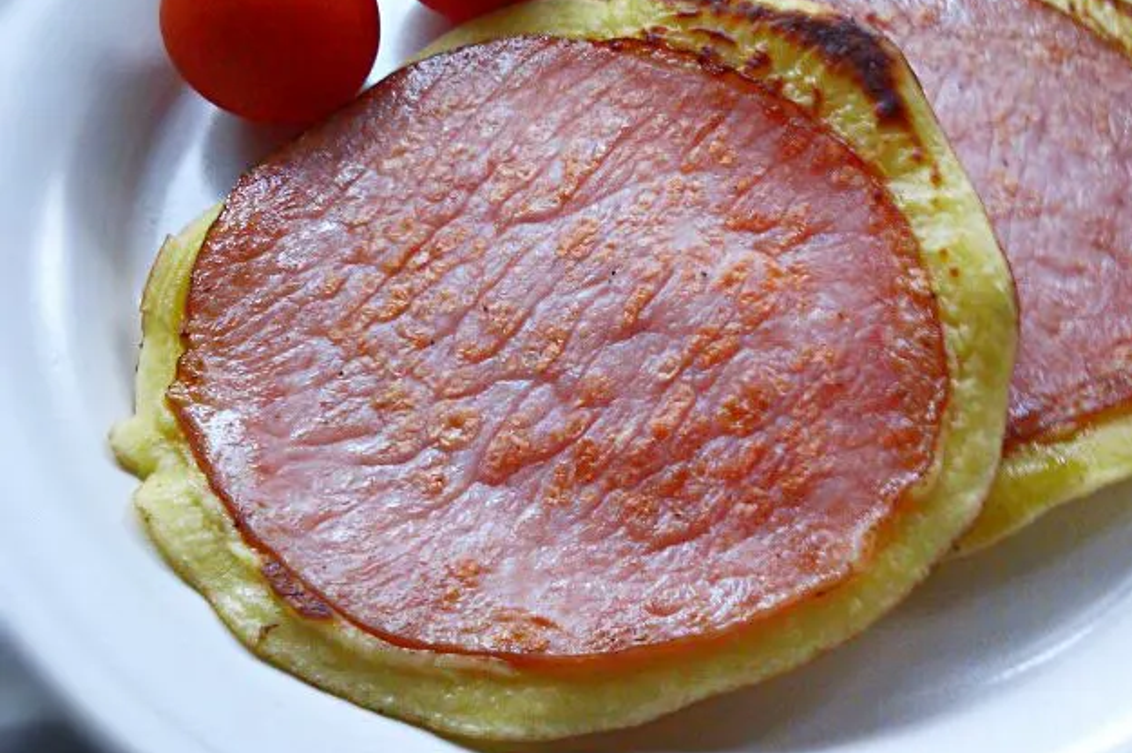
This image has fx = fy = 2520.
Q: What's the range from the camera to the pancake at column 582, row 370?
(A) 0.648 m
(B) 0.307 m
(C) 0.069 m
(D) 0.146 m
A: B
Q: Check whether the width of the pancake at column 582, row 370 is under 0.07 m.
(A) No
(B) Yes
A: A
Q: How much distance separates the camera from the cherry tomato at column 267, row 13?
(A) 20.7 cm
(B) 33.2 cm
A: B
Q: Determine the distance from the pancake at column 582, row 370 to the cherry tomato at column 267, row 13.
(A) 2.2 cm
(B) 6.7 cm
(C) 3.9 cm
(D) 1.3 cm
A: B
